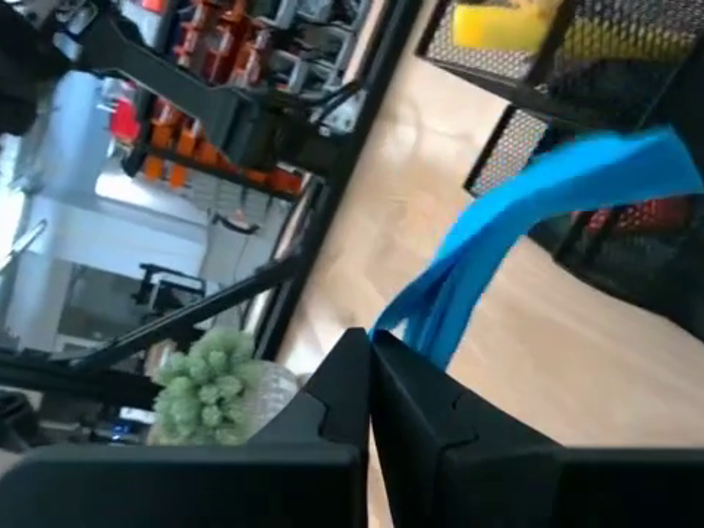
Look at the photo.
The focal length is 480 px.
Euclidean the point at column 141, row 126–the point at column 223, row 175 (m):
0.5
the point at column 351, row 323 distance to camera (m):
0.4
range the point at column 223, row 68 to the point at column 311, row 44 (m):
0.4
the point at column 311, row 44 depth estimate (m):
2.0
